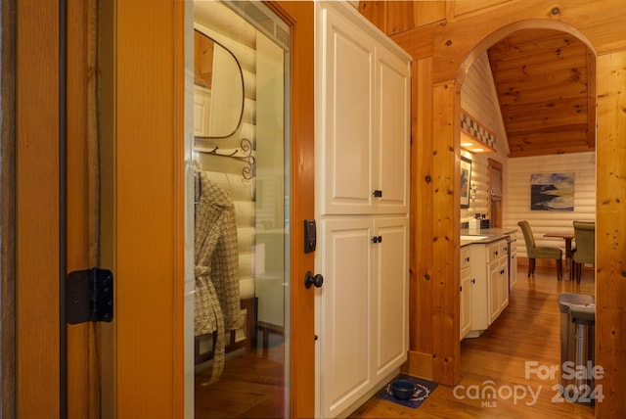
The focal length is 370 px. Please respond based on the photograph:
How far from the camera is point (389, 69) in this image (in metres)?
2.38

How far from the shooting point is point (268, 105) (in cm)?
150

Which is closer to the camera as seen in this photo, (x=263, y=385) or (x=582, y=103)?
(x=263, y=385)

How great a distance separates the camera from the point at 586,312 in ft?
7.56

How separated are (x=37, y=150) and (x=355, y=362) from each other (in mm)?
1829

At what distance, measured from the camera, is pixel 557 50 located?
5465 mm

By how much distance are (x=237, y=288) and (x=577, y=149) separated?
8360 mm

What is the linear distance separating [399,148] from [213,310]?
171cm

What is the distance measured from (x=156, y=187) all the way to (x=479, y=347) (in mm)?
3298

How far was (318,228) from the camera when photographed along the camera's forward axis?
1.70 meters

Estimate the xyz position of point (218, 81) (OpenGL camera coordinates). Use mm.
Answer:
(-369, 498, -1436)

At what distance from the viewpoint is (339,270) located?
188 centimetres

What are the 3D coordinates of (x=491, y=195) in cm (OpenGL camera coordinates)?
(328, 26, -676)

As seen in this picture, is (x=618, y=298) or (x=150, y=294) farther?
(x=618, y=298)

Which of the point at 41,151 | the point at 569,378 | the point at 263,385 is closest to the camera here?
the point at 41,151

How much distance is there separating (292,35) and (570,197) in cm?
811

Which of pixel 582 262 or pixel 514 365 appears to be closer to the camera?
pixel 514 365

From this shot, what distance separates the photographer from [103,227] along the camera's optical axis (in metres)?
0.75

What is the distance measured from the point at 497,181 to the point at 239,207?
700 cm

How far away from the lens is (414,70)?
8.73 ft

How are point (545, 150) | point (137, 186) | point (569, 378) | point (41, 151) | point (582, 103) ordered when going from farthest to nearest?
point (545, 150) → point (582, 103) → point (569, 378) → point (137, 186) → point (41, 151)

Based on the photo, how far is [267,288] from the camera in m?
1.47

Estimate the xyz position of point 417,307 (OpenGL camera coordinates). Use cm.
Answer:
(75, -71, -265)
